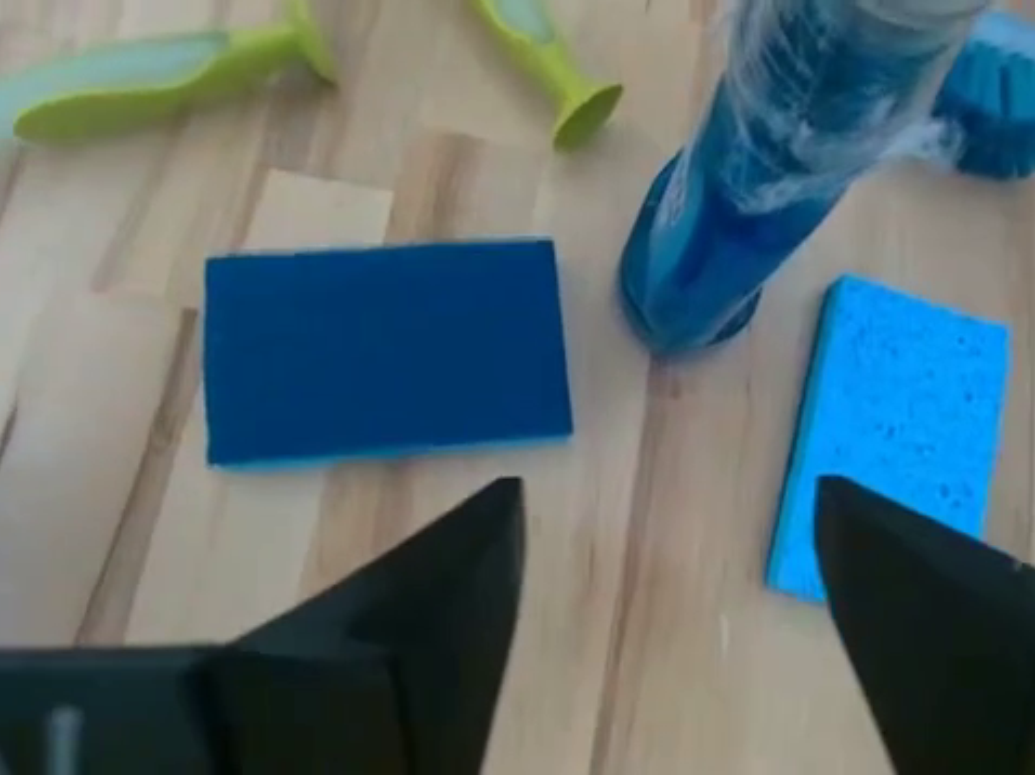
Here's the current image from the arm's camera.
A horizontal scan of the image sees the dark blue flat rectangular sponge at <386, 347> before the light blue flat sponge at <893, 431>. At which edge, left or right, does the scan finish? right
Which edge of the image, left or right, should be trimmed inward to remove the light blue flat sponge at <893, 431> while keeping the dark blue flat rectangular sponge at <386, 347>? right
